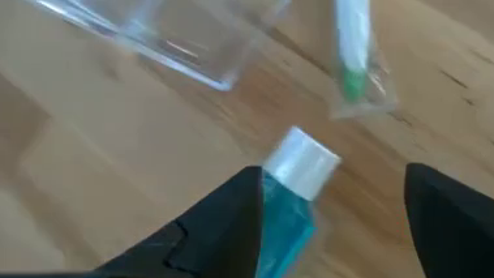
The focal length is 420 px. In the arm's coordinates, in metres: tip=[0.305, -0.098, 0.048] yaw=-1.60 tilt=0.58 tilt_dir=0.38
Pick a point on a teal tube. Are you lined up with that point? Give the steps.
Teal tube: at (290, 214)
Spot straight below the gripper: (364, 177)
Gap right in the image ≈ -0.028 m
Gap up in the image ≈ -0.014 m
Image right, in the arm's axes = (cos(yaw), sin(yaw)) = (cos(-1.60), sin(-1.60)) = (-0.029, -1.000)
Image up, in the arm's axes = (-sin(yaw), cos(yaw)) = (1.000, -0.029)
Move = gap right × image right + gap up × image up = -0.028 × (-0.029, -1.000) + (-0.014) × (1.000, -0.029) = (-0.013, 0.028) m
Goal = tip + move = (0.305, -0.098) + (-0.013, 0.028) = (0.292, -0.070) m
Distance to move = √((-0.013)² + 0.028²) = 0.031 m
Lined up (within 0.02 m)? 0.031 ≥ 0.02, so no
